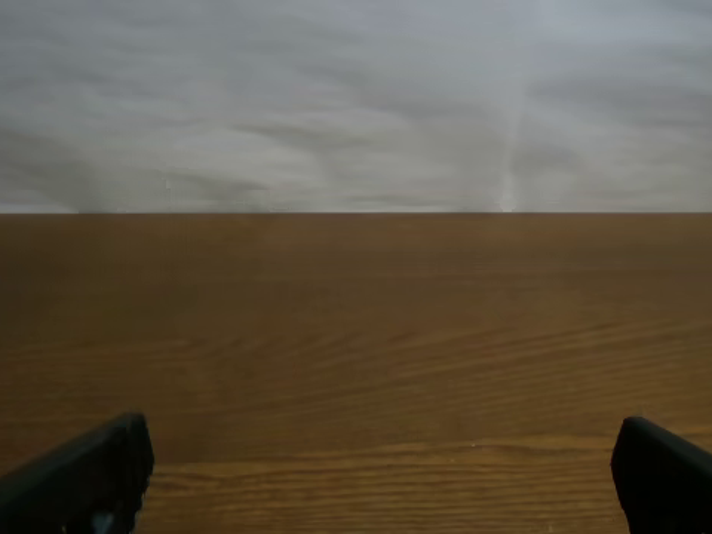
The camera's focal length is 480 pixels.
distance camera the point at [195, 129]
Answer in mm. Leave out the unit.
589
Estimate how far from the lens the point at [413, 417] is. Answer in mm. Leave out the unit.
338
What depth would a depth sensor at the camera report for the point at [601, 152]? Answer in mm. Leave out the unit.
634
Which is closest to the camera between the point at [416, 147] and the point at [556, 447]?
point at [556, 447]
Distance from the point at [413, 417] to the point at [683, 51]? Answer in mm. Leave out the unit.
574
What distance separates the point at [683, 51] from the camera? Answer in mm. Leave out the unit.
574
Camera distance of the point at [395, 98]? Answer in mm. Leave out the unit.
584
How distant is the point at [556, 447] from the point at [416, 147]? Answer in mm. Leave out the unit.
411
